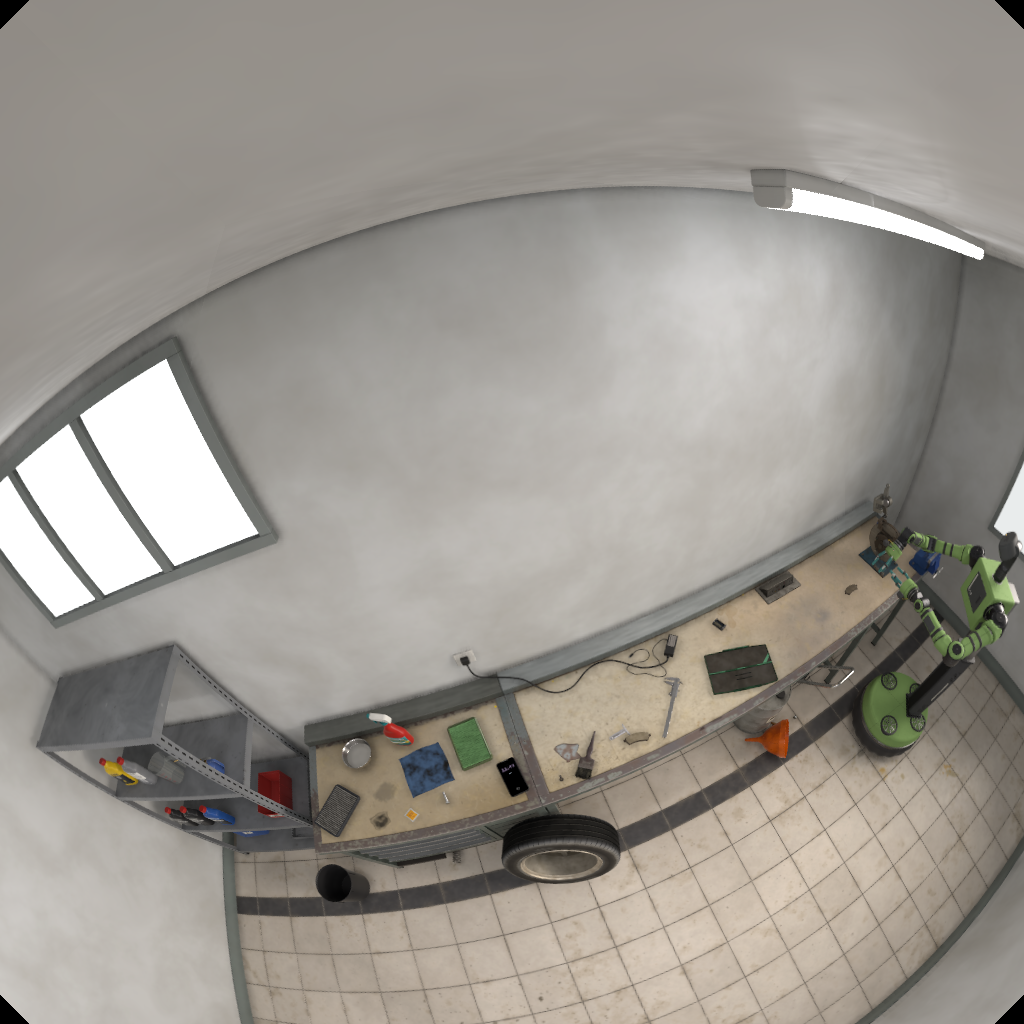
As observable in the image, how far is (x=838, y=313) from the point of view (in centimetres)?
125.0

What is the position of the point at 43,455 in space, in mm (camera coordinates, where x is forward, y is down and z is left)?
(712, -173, 1433)

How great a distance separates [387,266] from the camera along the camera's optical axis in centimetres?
84.4

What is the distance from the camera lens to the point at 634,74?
123 millimetres

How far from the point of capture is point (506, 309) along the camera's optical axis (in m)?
0.985

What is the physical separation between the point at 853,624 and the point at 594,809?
173.5 cm

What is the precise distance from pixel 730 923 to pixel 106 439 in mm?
3309

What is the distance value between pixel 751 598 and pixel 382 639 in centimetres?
175.9

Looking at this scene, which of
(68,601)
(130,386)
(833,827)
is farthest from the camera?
(833,827)

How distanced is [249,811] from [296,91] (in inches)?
106.79

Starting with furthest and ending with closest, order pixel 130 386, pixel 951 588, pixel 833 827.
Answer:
pixel 951 588
pixel 833 827
pixel 130 386

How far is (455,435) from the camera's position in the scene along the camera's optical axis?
1.148m

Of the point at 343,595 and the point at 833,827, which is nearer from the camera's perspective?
the point at 343,595

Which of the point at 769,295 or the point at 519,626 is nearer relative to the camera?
the point at 769,295

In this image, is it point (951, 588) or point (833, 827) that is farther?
point (951, 588)

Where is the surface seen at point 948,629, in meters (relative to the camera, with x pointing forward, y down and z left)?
(2.039, 0.959, -3.561)

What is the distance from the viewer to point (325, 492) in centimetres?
112.5

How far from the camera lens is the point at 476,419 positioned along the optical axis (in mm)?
1139

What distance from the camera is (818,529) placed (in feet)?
6.838

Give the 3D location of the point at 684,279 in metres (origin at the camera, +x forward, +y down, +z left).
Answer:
(1.047, -0.684, -0.507)

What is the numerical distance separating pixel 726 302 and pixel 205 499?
169.8cm

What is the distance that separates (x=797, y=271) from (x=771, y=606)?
1.548 metres

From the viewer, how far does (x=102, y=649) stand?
1.146m
